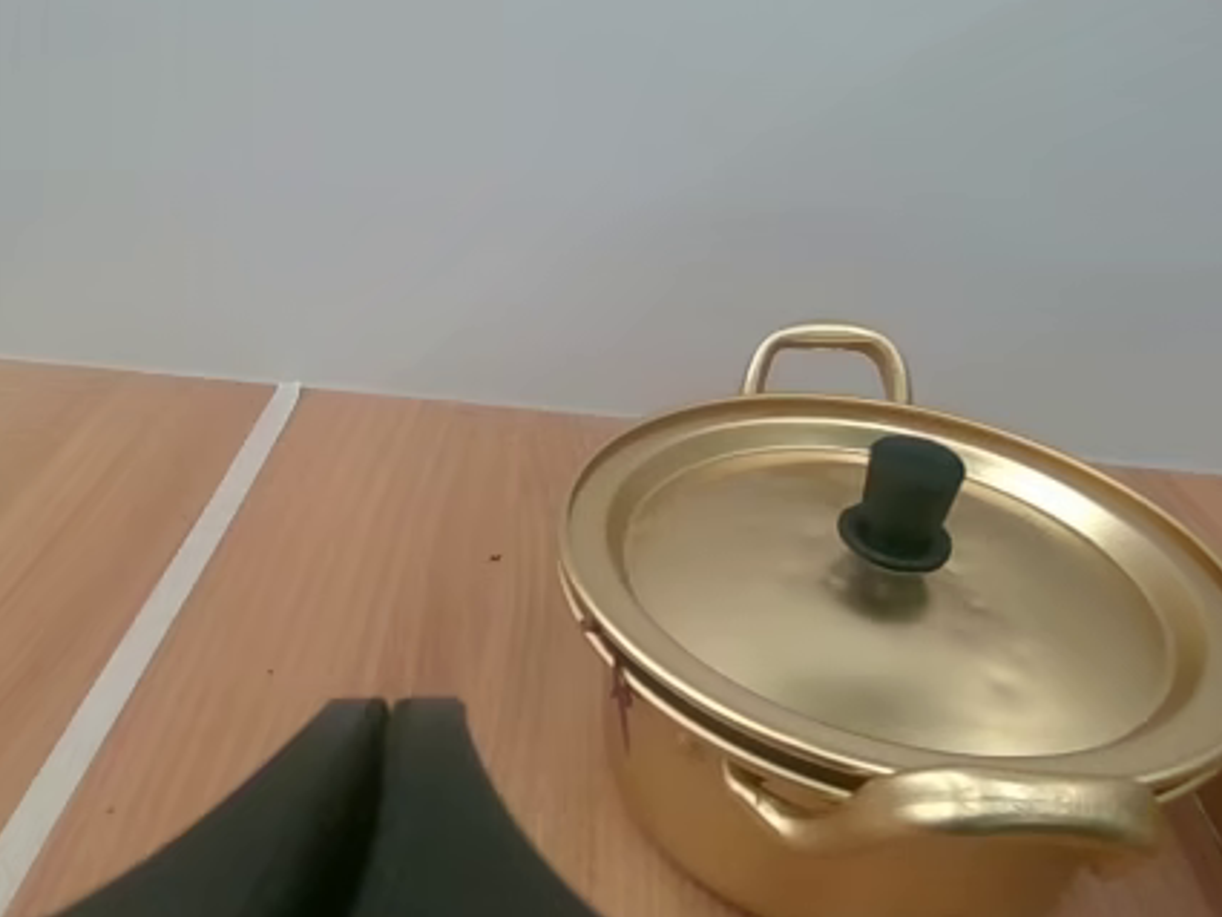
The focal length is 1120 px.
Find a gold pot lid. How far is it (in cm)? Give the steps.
Location: (1073, 636)
Opposite edges: (633, 432), (1195, 776)
Apparent size = sqrt((1195 - 633)^2 + (776 - 432)^2) = 659 px
Physical size: about 16.6 cm
Distance = focal length * physical size / apparent size = 1120 * 16.6 / 659 = 28.2 cm
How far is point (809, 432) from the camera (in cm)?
34.1
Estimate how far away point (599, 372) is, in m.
0.490
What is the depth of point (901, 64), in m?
0.412
